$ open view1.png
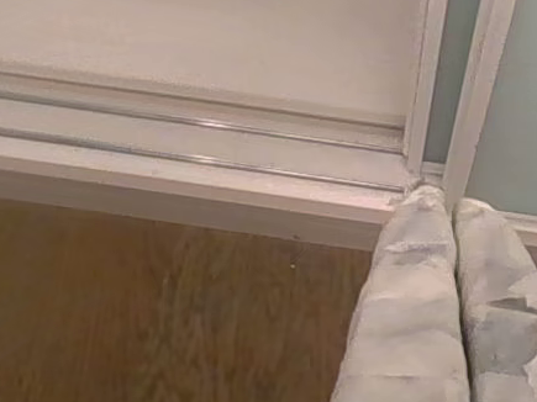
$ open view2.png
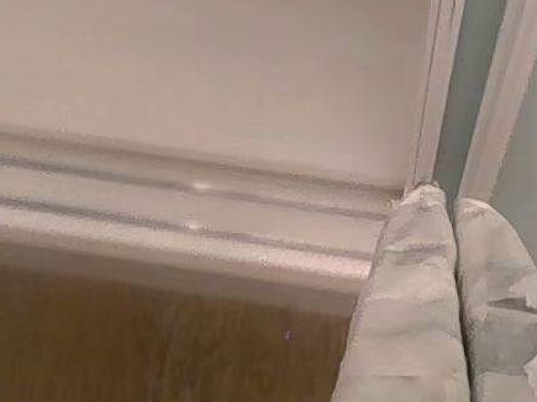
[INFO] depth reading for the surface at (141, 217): 71 cm.
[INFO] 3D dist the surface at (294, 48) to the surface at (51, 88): 22 cm.
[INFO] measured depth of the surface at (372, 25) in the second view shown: 78 cm.
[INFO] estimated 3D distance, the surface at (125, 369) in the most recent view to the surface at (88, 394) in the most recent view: 4 cm.
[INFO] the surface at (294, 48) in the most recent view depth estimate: 77 cm.
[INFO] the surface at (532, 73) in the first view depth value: 52 cm.
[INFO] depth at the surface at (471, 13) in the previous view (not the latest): 52 cm.
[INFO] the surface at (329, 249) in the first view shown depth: 76 cm.
